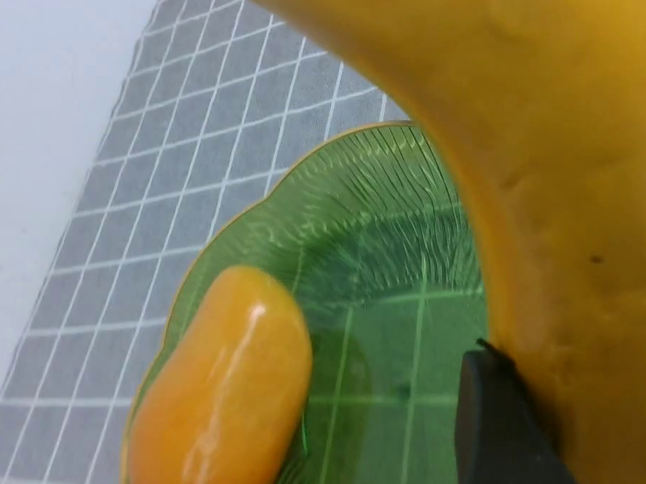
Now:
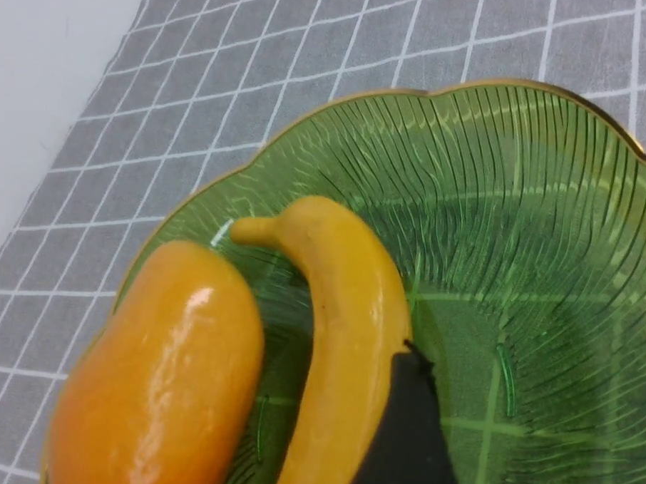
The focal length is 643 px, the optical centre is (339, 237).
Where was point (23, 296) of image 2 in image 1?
[70, 333]
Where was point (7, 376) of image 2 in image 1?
[66, 408]
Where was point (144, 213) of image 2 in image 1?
[172, 246]
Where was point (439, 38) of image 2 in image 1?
hidden
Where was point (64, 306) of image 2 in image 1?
[110, 338]
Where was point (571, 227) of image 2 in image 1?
hidden
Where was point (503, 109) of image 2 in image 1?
hidden
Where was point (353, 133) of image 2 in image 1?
[353, 157]
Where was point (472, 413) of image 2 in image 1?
hidden
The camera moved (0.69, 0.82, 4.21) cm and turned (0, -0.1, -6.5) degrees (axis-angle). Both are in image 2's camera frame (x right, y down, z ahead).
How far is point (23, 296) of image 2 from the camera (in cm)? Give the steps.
Same point in image 1: (70, 333)
Lens distortion: small
With the camera's turn undone = (70, 333) rotated by (0, 0.1, 6.5) degrees = (62, 302)
Parallax in x = 62 - 23 = 39 px
Pixels from centre = 62 - 339 = -277 px
Depth = (focal length · move right - pixels from centre · move ahead) / parallax = (643 · 0.69 - (-277) · 4.21) / 39 = (443.67 - (-1166.17)) / 39 = 1609.84 / 39 = 41.3 cm
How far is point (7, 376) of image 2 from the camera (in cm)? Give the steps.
Same point in image 1: (66, 408)
Lens distortion: small
With the camera's turn undone = (66, 408) rotated by (0, 0.1, 6.5) degrees = (50, 376)
Parallax in x = 50 - 7 = 43 px
Pixels from centre = 50 - 339 = -289 px
Depth = (focal length · move right - pixels from centre · move ahead) / parallax = (643 · 0.69 - (-289) · 4.21) / 43 = (443.67 - (-1216.69)) / 43 = 1660.36 / 43 = 38.6 cm
